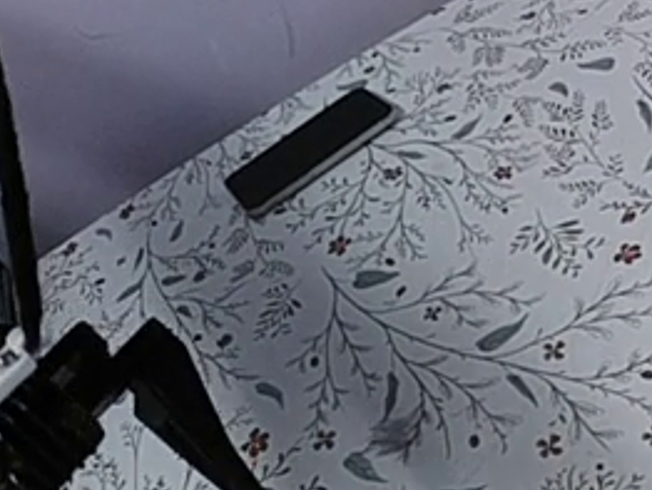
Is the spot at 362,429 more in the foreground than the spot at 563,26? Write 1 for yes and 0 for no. 1
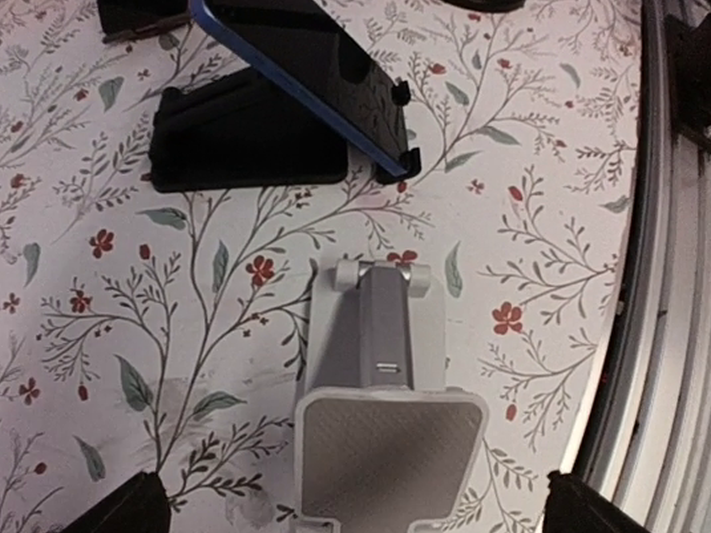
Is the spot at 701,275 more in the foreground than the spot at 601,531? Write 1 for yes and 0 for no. 0
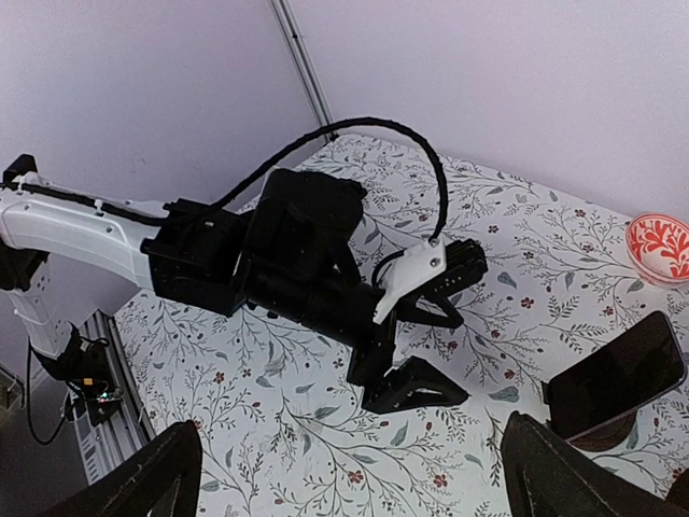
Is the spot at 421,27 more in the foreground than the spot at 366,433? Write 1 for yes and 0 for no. 0
